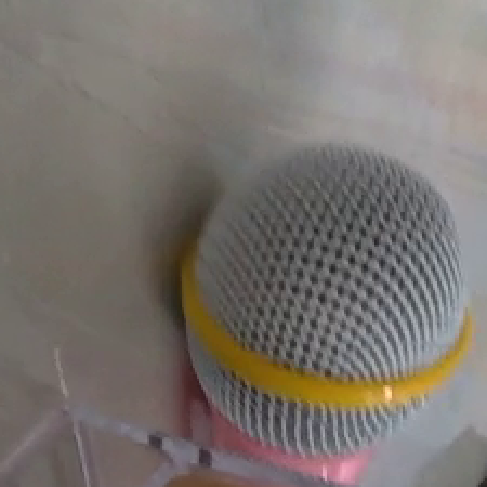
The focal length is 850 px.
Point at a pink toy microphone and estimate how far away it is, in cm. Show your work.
Pixel: (321, 275)
Opposite edges: (187, 339), (464, 291)
Apparent span = √((464 − 187)² + (339 − 291)²) = 281 px
Physical span ≈ 4.8 cm
Depth = focal length × physical span ÷ apparent span = 850 × 4.8 ÷ 281 = 14.5 cm
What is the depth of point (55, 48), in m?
0.118
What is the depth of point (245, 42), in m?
0.158
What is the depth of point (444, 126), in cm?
27.7
